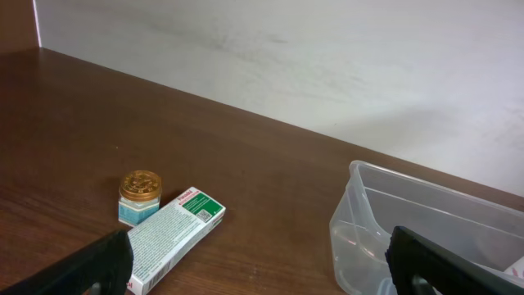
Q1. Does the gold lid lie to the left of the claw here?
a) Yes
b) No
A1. a

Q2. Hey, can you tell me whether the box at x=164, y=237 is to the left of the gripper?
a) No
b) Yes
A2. b

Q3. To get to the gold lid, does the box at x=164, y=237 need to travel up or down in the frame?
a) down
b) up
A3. b

